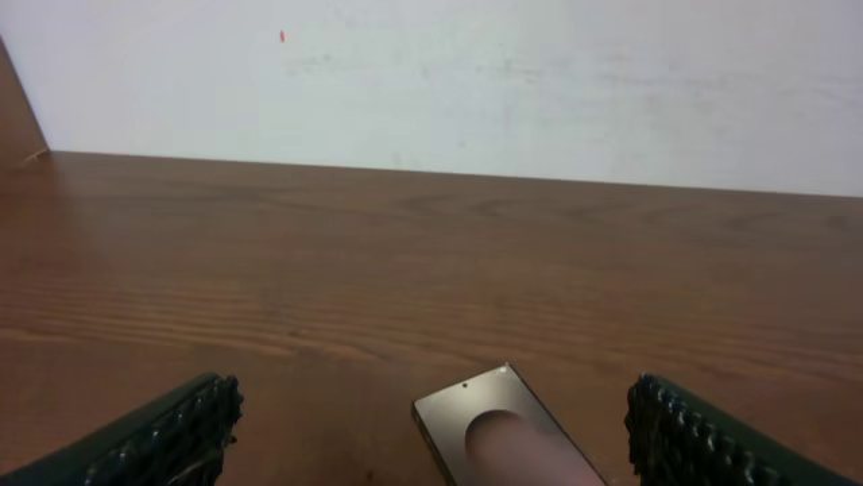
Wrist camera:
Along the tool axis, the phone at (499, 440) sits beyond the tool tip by 11.0 centimeters.
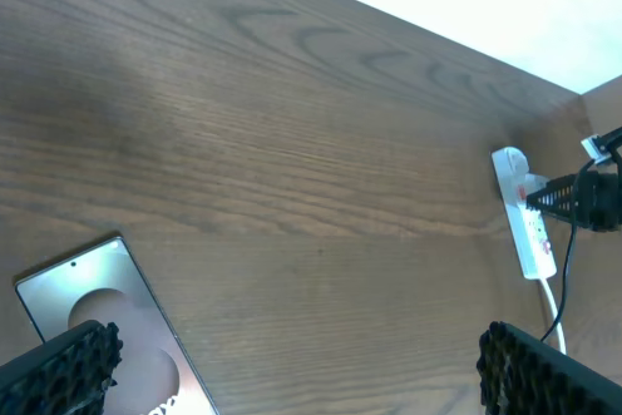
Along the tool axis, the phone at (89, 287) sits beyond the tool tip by 16.4 centimeters.
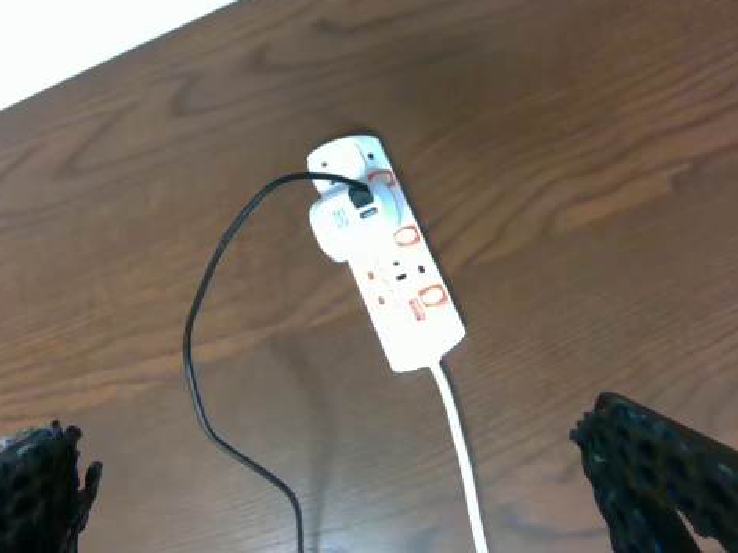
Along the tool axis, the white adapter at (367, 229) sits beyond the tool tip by 29.7 centimeters.
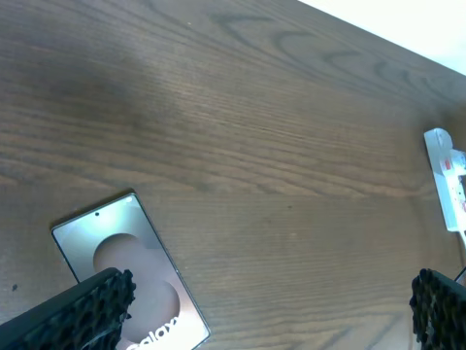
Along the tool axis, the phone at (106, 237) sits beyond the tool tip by 16.2 centimeters.
